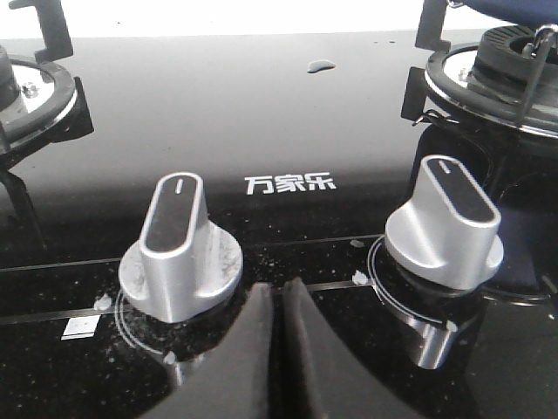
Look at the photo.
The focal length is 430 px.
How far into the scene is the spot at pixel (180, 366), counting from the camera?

141 millimetres

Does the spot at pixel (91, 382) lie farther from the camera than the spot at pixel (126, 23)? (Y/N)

N

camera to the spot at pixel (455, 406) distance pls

132 millimetres

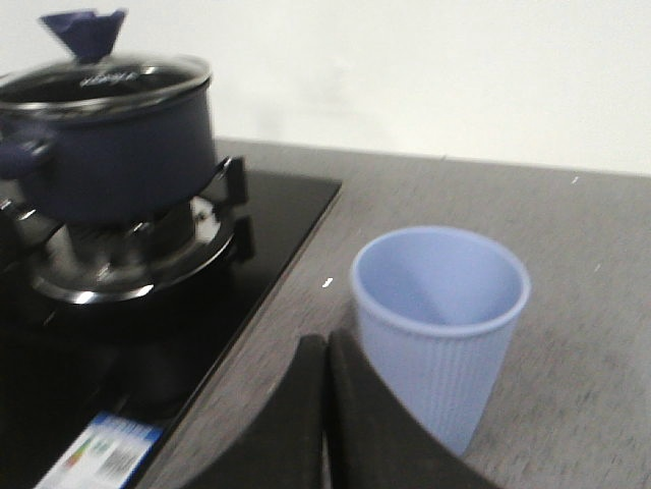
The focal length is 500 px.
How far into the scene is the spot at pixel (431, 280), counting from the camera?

286 millimetres

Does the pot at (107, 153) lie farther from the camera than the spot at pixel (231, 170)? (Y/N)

N

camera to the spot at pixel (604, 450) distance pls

275 millimetres

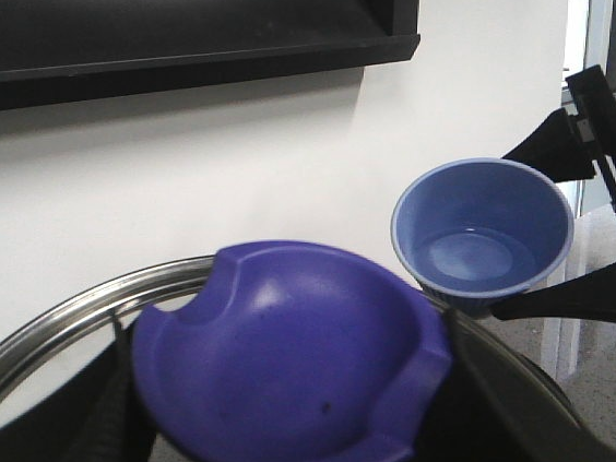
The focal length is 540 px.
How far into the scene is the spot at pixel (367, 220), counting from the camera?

604 millimetres

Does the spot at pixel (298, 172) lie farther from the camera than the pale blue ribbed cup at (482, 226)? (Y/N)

Y

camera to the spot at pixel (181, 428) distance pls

87 millimetres

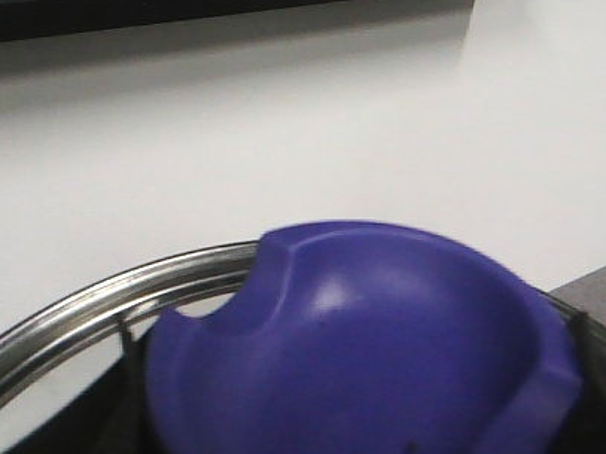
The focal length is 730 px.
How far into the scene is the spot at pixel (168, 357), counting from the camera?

102 millimetres

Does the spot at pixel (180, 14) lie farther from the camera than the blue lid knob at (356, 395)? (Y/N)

Y

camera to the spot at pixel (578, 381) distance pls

102 millimetres

